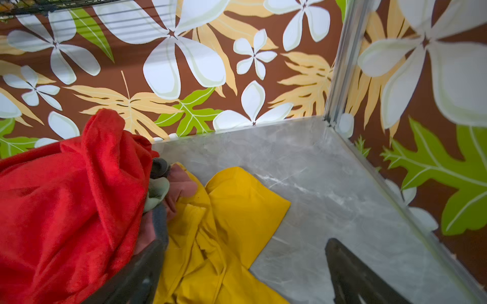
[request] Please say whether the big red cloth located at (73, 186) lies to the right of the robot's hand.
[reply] no
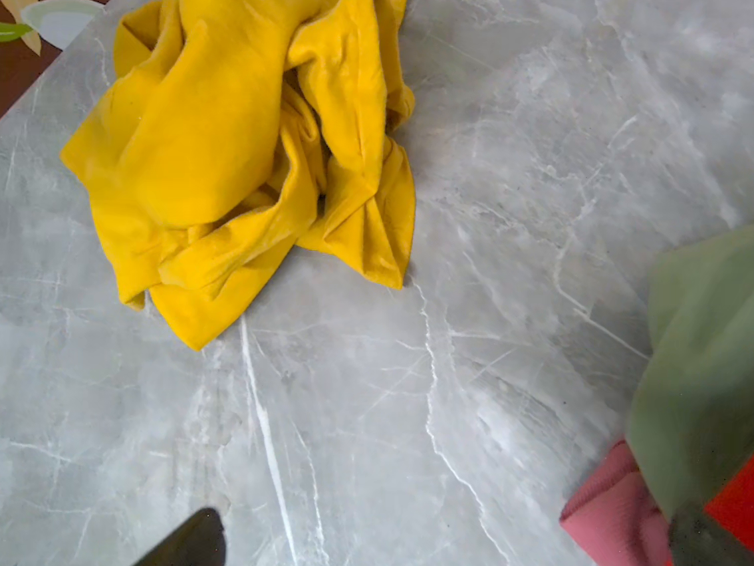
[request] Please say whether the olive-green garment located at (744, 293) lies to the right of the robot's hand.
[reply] yes
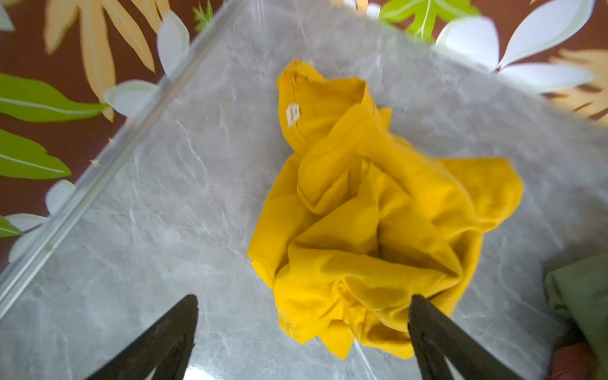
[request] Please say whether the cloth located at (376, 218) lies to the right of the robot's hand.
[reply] yes
